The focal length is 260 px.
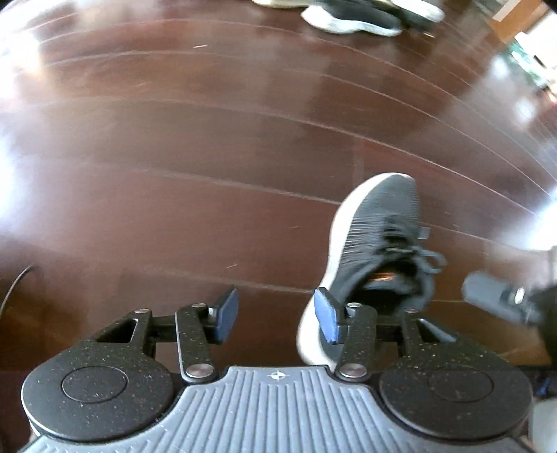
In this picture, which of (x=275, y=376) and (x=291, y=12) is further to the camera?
(x=291, y=12)

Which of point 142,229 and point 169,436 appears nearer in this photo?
point 169,436

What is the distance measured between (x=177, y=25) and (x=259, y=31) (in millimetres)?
155

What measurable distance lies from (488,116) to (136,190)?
77.2cm

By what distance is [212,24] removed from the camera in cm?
35.8

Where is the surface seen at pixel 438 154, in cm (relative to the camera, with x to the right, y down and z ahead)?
(28.6, -13.5, 38.6)

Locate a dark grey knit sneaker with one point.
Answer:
(376,239)

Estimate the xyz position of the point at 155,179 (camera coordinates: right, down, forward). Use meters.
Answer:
(-0.151, -0.063, 0.297)

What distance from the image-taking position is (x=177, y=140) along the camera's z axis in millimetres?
312

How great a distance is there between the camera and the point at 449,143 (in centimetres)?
39.8

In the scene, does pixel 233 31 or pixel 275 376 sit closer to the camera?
pixel 275 376

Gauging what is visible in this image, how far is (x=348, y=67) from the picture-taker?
38.7 centimetres

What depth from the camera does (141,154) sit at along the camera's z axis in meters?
0.300

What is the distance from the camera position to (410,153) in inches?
14.75

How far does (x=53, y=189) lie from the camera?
0.261 metres

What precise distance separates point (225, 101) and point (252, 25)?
0.639ft

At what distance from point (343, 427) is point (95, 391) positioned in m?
0.059

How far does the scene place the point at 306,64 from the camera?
372mm
